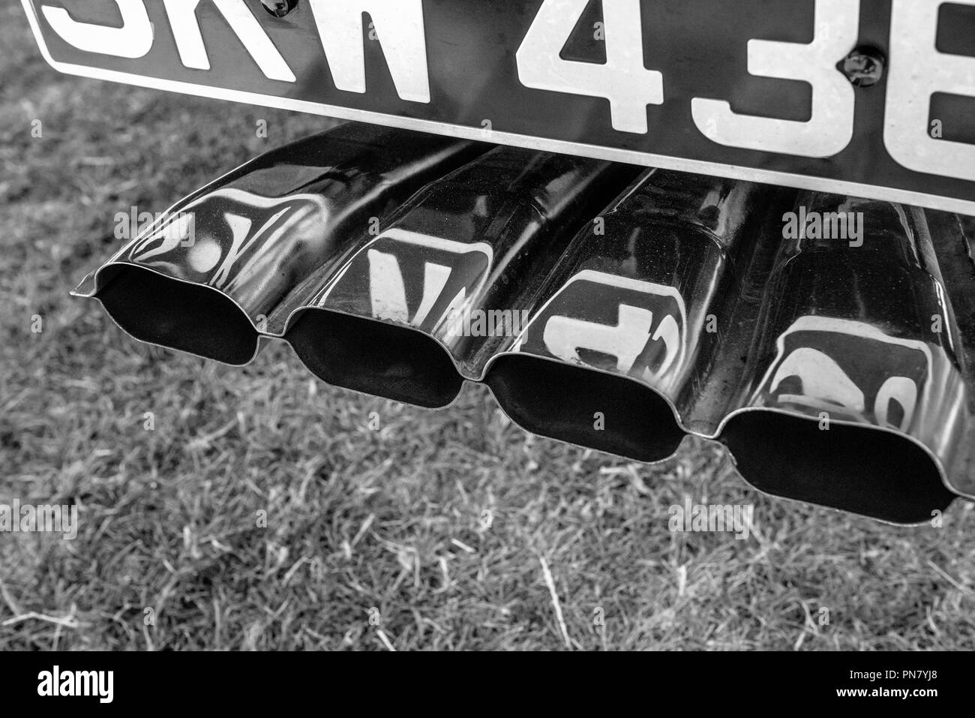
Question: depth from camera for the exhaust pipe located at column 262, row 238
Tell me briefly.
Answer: Its depth is about 62.3 centimetres.

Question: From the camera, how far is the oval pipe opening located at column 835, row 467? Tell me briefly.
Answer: It's roughly 59.2 centimetres from the lens.

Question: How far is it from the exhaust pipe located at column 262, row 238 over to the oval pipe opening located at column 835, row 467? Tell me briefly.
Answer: Roughly 25.0 centimetres in a straight line.

